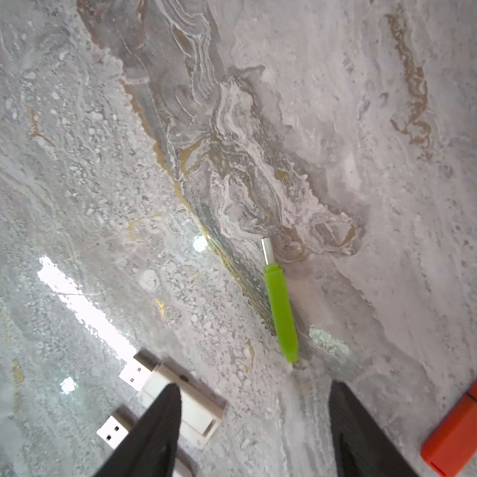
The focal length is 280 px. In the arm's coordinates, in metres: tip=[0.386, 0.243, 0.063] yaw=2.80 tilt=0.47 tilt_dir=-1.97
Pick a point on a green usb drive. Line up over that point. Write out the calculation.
Green usb drive: at (278, 307)
Where the gripper would land: (251, 347)
Gap right in the image ≈ 0.011 m
Gap up in the image ≈ 0.024 m
Image right, in the arm's axes = (cos(yaw), sin(yaw)) = (cos(2.80), sin(2.80)) = (-0.942, 0.335)
Image up, in the arm's axes = (-sin(yaw), cos(yaw)) = (-0.335, -0.942)
Move = gap right × image right + gap up × image up = 0.011 × (-0.942, 0.335) + 0.024 × (-0.335, -0.942) = (-0.018, -0.019) m
New position = tip + move = (0.386, 0.243) + (-0.018, -0.019) = (0.368, 0.224) m
Length of the move = √((-0.018)² + (-0.019)²) = 0.026 m
Lined up before the move (within 0.02 m)? 0.026 ≥ 0.02, so no
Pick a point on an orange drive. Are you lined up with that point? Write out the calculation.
Orange drive: at (469, 422)
Where the gripper would land: (251, 347)
Gap right in the image ≈ 0.108 m
Gap up in the image ≈ -0.032 m
Image right, in the arm's axes = (cos(yaw), sin(yaw)) = (cos(2.80), sin(2.80)) = (-0.942, 0.335)
Image up, in the arm's axes = (-sin(yaw), cos(yaw)) = (-0.335, -0.942)
Move = gap right × image right + gap up × image up = 0.108 × (-0.942, 0.335) + (-0.032) × (-0.335, -0.942) = (-0.091, 0.066) m
New position = tip + move = (0.386, 0.243) + (-0.091, 0.066) = (0.295, 0.309) m
Length of the move = √((-0.091)² + 0.066²) = 0.112 m
Lined up (within 0.02 m)? 0.112 ≥ 0.02, so no
